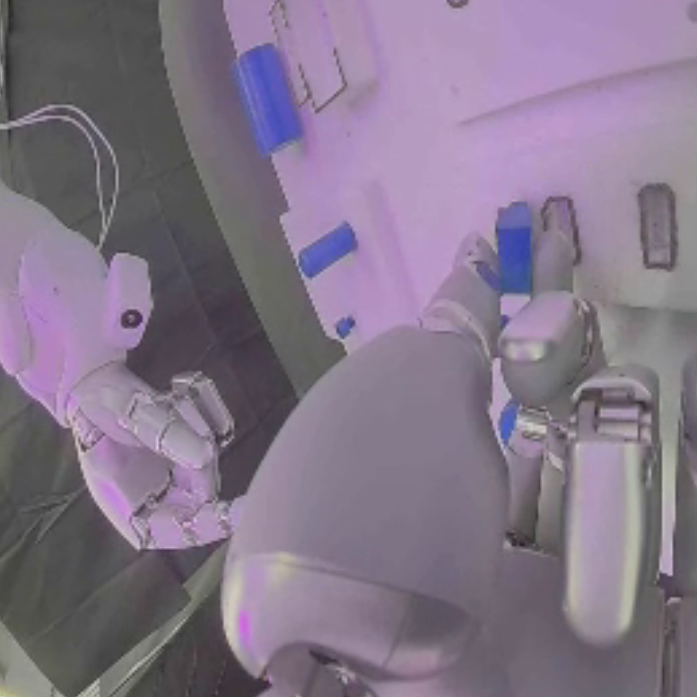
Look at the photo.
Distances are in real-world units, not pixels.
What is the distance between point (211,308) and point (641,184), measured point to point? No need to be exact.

Straight line: 115cm.

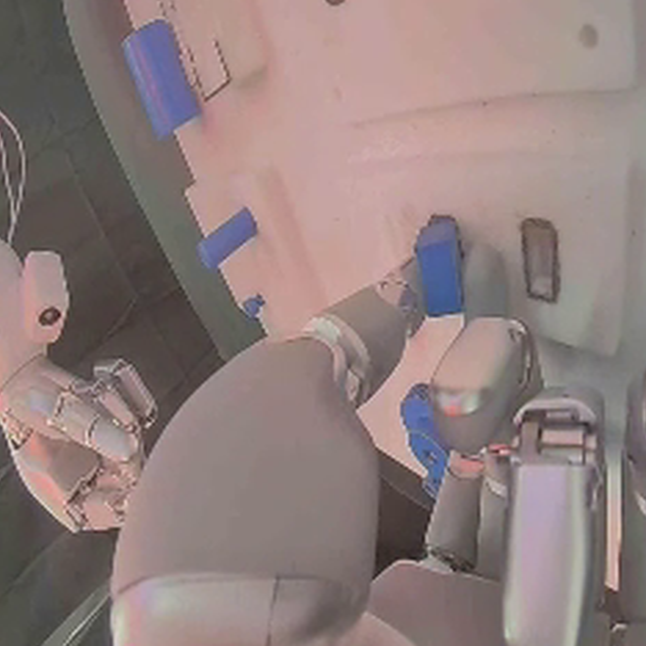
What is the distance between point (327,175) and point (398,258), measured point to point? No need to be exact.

Straight line: 5cm.

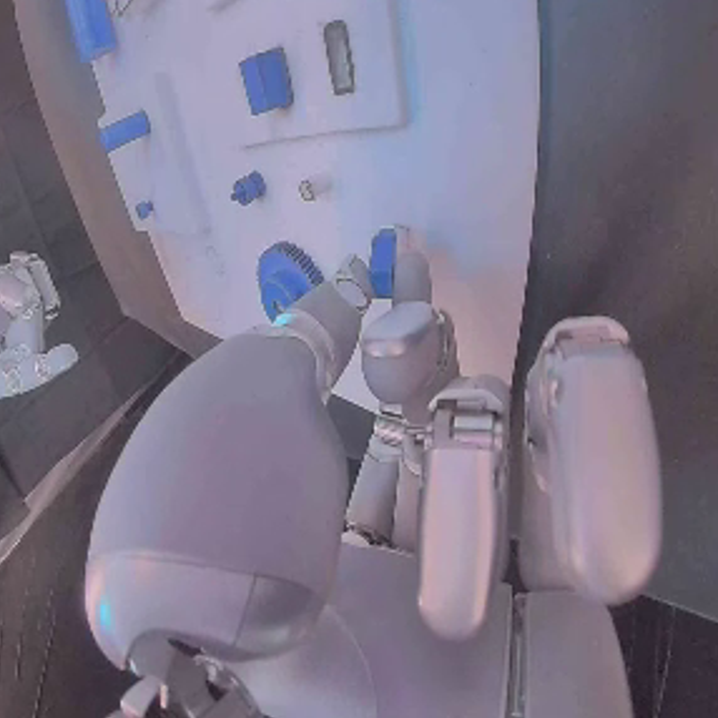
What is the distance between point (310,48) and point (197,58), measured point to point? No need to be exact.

Straight line: 10cm.

